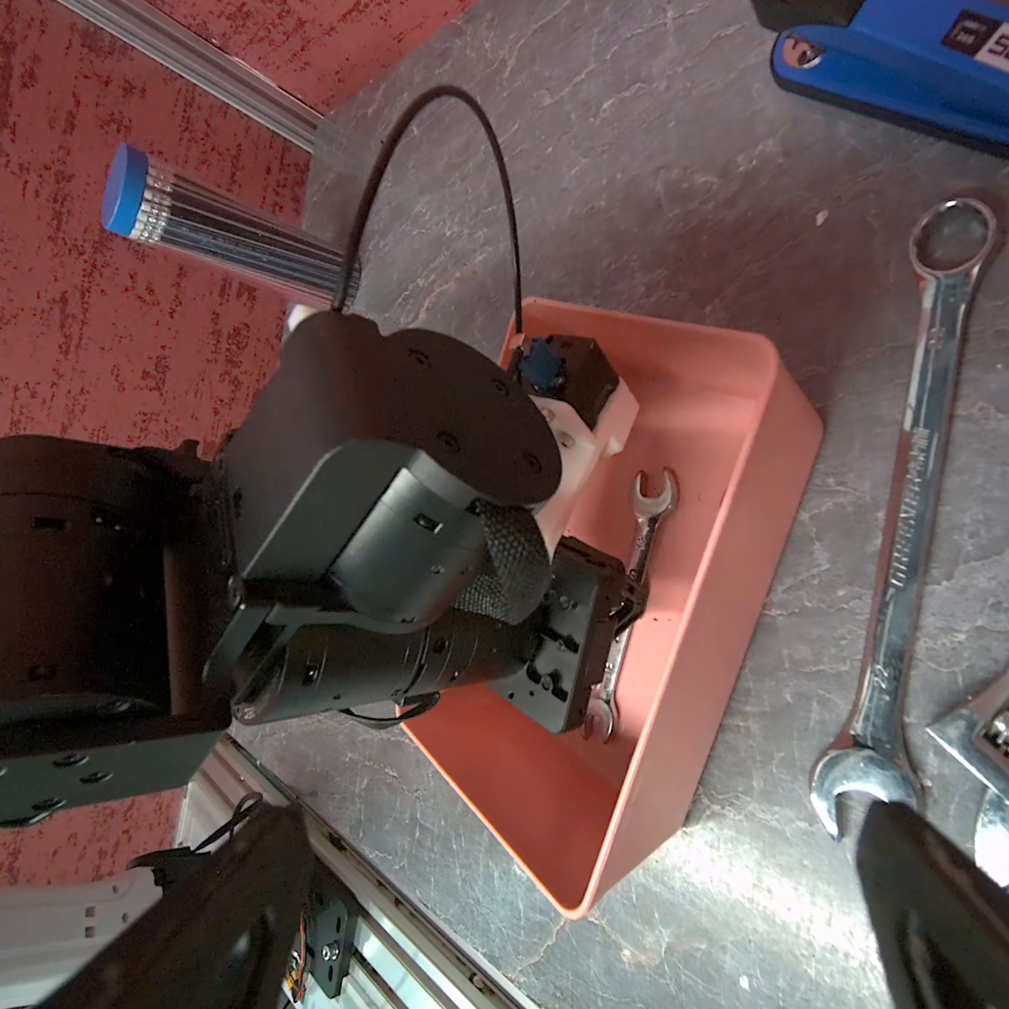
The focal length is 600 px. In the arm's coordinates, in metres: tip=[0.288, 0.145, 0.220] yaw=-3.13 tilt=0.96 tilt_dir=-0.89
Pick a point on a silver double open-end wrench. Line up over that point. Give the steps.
Silver double open-end wrench: pixel (864, 765)
Where the gripper would land: (910, 730)
Error right in the picture ~ -0.017 m
Error up in the picture ~ -0.014 m
Picture right, in the arm's axes = (cos(yaw), sin(yaw)) = (cos(-3.13), sin(-3.13)) = (-1.000, -0.012)
Picture up, in the arm's axes = (-sin(yaw), cos(yaw)) = (0.012, -1.000)
Move = error right * picture right + error up * picture up = -0.017 * (-1.000, -0.012) + (-0.014) * (0.012, -1.000) = (0.017, 0.014) m
New position = tip + move = (0.288, 0.145) + (0.017, 0.014) = (0.305, 0.159) m
Distance to move = sqrt(0.017**2 + 0.014**2) = 0.022 m
Lined up before moving (within 0.02 m)? 0.022 >= 0.02, so no
